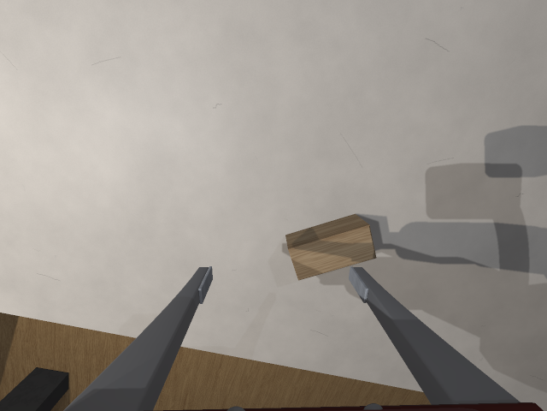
Q: Depth to point (331, 215), please. (Unit: metres) A rough figure will do.
A: Roughly 0.22m.
Q: Guess how far the block at (331, 246) is from the lens. (Unit: metres) A rough figure will do.
A: Roughly 0.19m.
Q: In this image, which is closer: point (85, 380) or point (450, 241)?
A: Point (450, 241).
Q: How much distance separates the camera from point (77, 382), in metres? A rough figure will do.
A: Roughly 1.23m.
Q: For this image, determine the depth of point (407, 75). (Unit: metres) A rough figure will do.
A: Roughly 0.19m.
Q: From the block at (331, 246), how far is point (173, 131), in metres? A rough figure will do.
A: Roughly 0.18m.
Q: Estimate depth: point (173, 131). (Unit: metres) A rough figure will do.
A: Roughly 0.20m.
